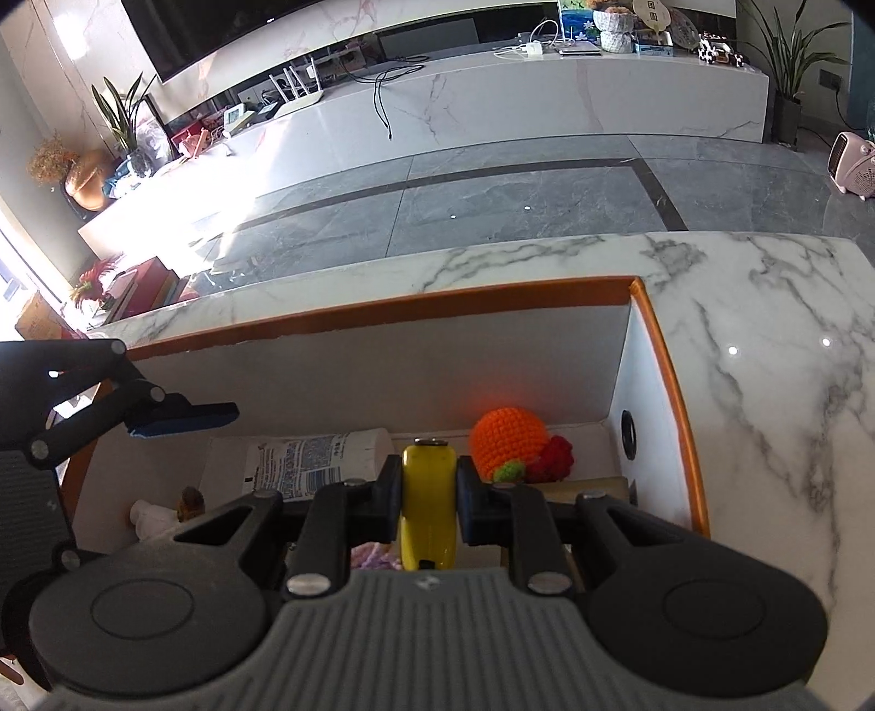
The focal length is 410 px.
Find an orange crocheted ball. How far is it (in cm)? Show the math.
Location: (506, 433)
Endpoints: (492, 410), (516, 459)
Size in the image = √((516 - 492)² + (459 - 410)²) = 55 px
Real size ≈ 2.8 cm
Distance = focal length · real size / size in the image = 410 · 2.8 / 55 = 20.9 cm
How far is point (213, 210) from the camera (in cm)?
158.8
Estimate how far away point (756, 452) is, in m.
0.188
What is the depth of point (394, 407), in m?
0.223
